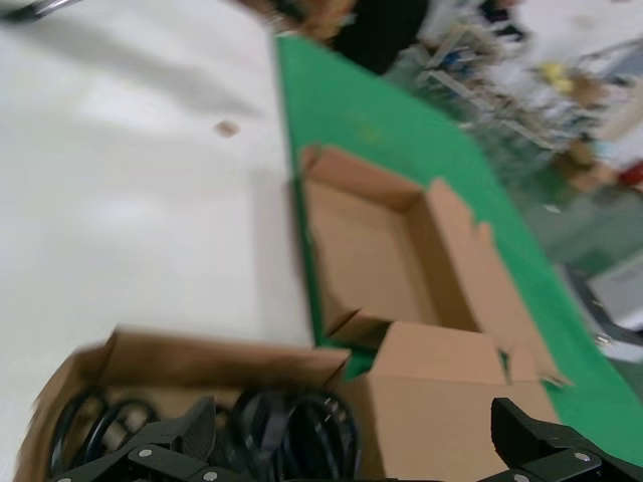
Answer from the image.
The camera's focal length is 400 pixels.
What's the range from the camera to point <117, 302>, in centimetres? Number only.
30.5
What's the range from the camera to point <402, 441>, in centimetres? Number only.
30.0
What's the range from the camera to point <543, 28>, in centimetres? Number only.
483.1
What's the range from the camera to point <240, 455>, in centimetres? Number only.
24.4
